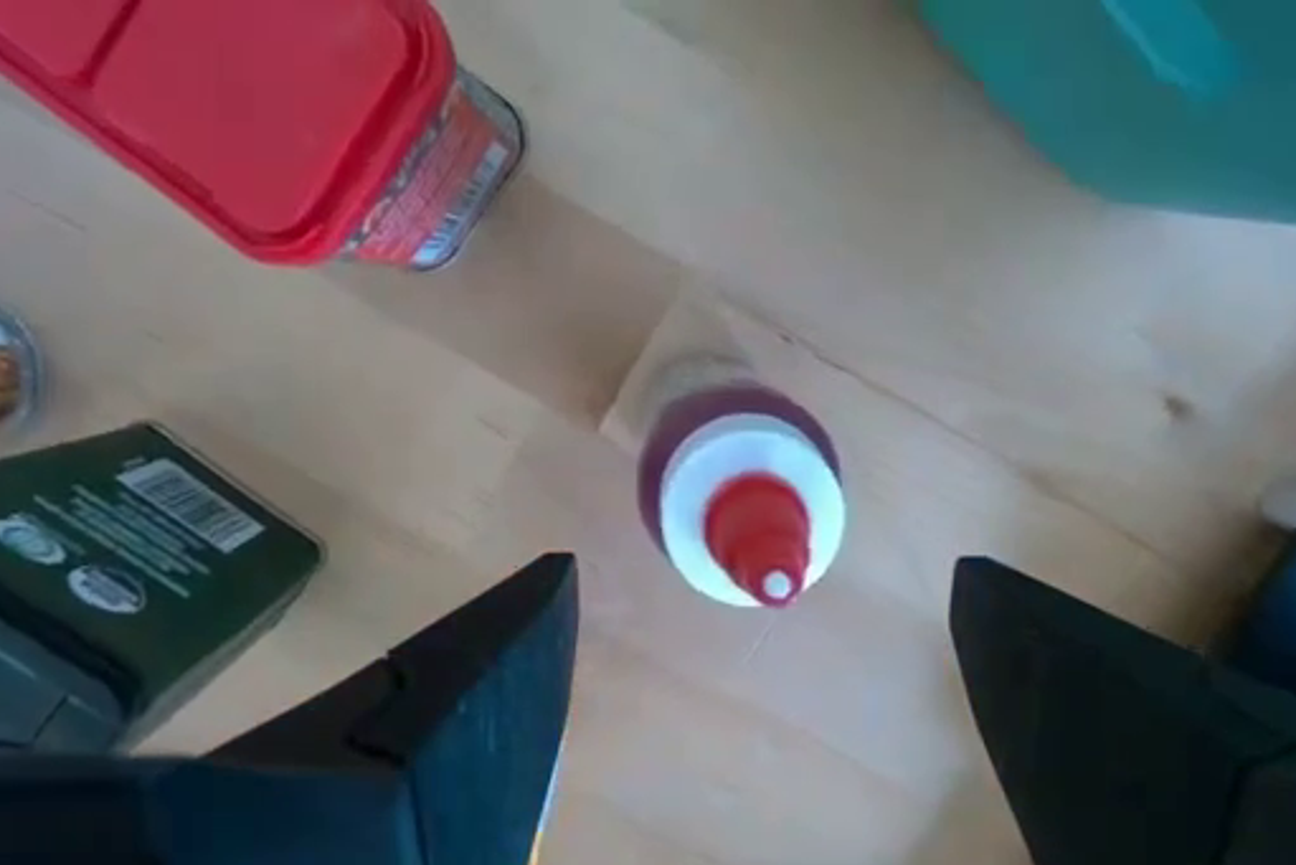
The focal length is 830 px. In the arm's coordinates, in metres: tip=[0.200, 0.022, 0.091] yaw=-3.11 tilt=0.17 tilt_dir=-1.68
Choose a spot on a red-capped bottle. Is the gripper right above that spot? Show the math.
Red-capped bottle: pixel (741, 498)
Spot straight below the gripper: (775, 591)
Error right in the image ≈ -0.004 m
Error up in the image ≈ 0.010 m
Image right, in the arm's axes = (cos(yaw), sin(yaw)) = (cos(-3.11), sin(-3.11)) = (-1.000, -0.032)
Image up, in the arm's axes = (-sin(yaw), cos(yaw)) = (0.032, -1.000)
Move = error right × image right + error up × image up = -0.004 × (-1.000, -0.032) + 0.010 × (0.032, -1.000) = (0.004, -0.010) m
Goal = tip + move = (0.200, 0.022) + (0.004, -0.010) = (0.204, 0.012) m
Length of the move = √(0.004² + (-0.010)²) = 0.011 m
Lined up (within 0.02 m)? 0.011 < 0.02, so yes
